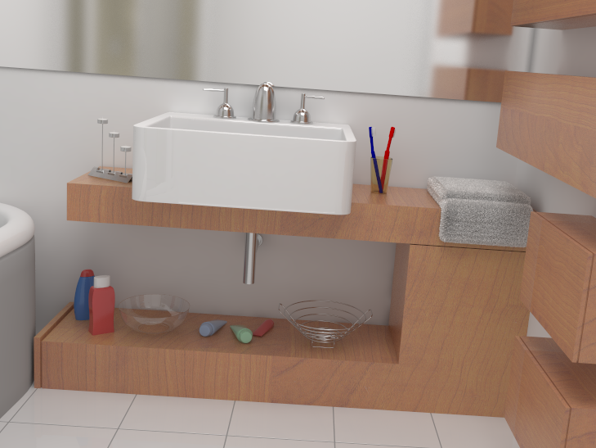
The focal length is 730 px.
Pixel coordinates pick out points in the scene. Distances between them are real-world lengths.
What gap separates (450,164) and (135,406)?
1378 millimetres

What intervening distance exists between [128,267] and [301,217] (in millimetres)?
798

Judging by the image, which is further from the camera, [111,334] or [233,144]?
[111,334]

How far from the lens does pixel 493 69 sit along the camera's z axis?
2.55 metres

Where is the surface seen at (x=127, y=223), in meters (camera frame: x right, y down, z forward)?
(-0.55, 0.00, 2.35)

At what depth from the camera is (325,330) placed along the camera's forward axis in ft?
8.61

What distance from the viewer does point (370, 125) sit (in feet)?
8.58

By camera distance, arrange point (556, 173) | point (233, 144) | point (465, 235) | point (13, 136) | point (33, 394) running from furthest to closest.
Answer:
point (13, 136)
point (33, 394)
point (465, 235)
point (233, 144)
point (556, 173)

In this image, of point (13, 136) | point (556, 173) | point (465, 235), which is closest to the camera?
point (556, 173)

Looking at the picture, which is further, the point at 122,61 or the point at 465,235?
the point at 122,61

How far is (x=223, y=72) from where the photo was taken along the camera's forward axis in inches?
102

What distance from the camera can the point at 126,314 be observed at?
98.2 inches

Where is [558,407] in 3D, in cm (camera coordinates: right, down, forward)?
(59, 41, 163)

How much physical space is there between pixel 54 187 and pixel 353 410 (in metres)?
1.35

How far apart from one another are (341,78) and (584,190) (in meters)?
1.22

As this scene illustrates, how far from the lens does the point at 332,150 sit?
2092 millimetres

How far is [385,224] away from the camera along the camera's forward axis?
7.65 ft

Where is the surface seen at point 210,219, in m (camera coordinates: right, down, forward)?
(-0.28, -0.02, 2.34)

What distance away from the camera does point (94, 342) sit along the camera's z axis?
247 cm

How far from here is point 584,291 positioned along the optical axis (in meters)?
1.52

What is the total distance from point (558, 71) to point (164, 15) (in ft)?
4.42

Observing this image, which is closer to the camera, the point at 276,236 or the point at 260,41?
the point at 260,41

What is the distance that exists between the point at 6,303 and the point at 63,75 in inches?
33.5
